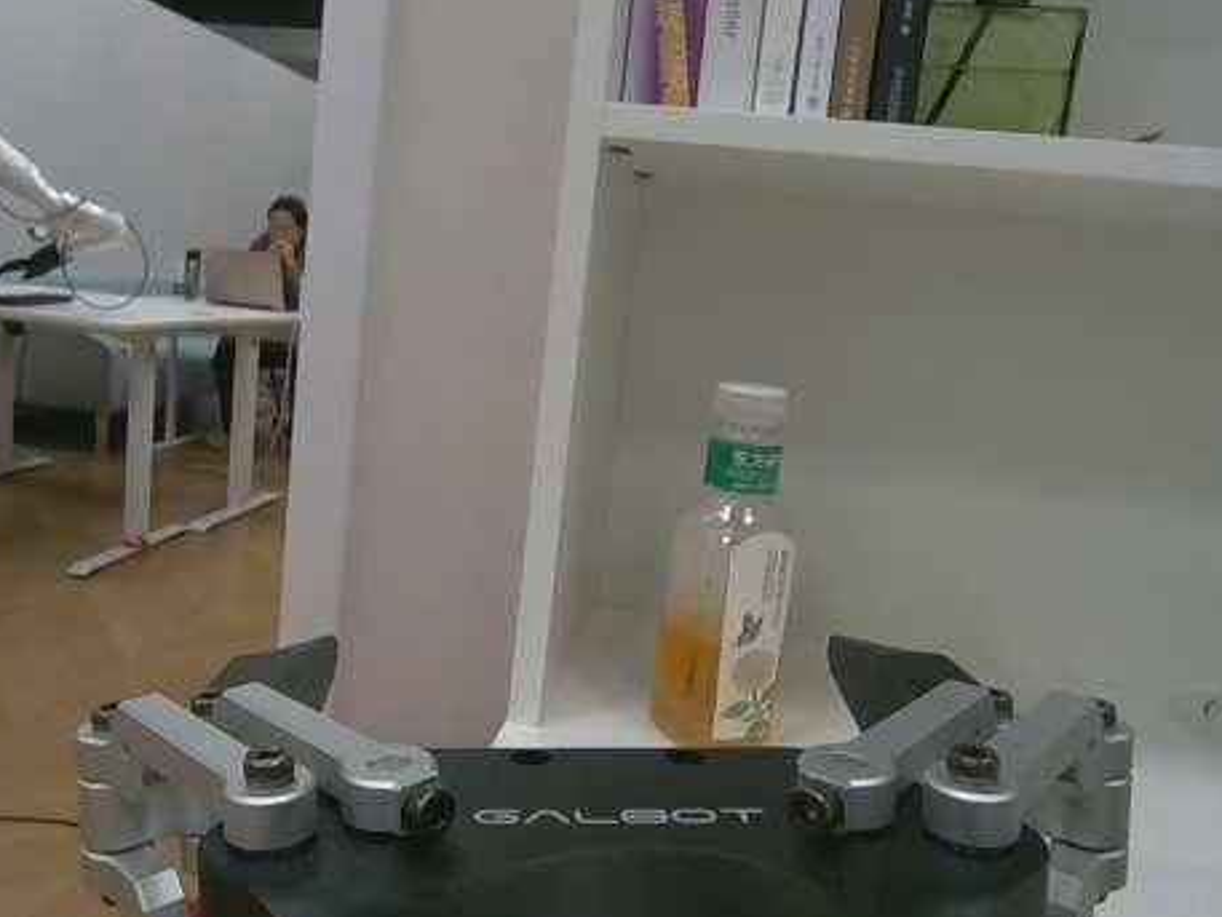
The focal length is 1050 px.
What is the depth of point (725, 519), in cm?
57.2
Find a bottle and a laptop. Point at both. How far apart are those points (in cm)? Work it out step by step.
Bottle: at (731, 554), depth ≈ 56.3 cm
Laptop: at (244, 279), depth ≈ 434.8 cm
Gap across the image ≈ 143.9 cm
Depth gap = 434.8 - 56.3 = 378.5 cm
Distance = √(gap across the image² + depth gap²) = √(143.9² + 378.5²) = 404.9 cm
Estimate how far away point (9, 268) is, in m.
3.216
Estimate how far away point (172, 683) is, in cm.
232.9
